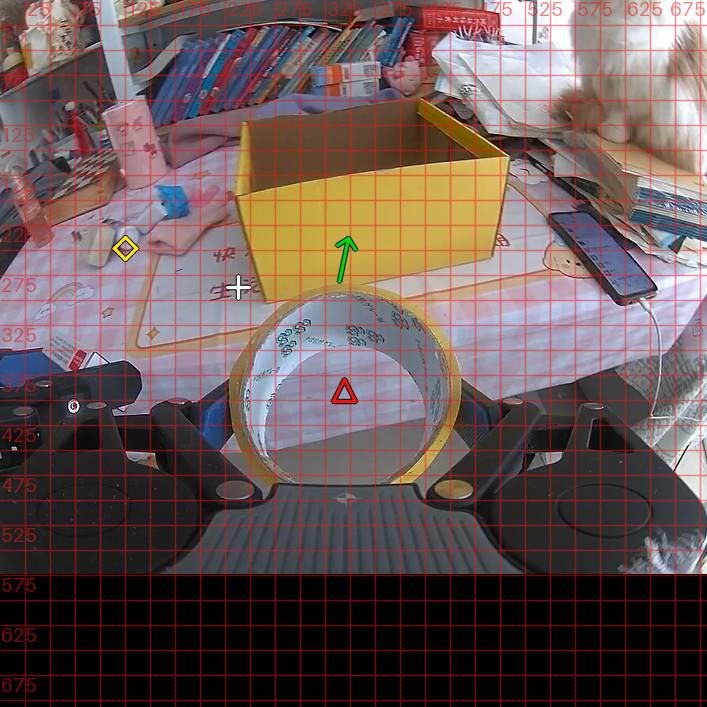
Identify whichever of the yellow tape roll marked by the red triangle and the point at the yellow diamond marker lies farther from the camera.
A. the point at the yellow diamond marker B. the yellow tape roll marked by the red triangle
A
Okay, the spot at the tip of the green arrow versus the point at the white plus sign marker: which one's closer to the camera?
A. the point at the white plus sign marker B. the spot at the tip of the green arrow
B
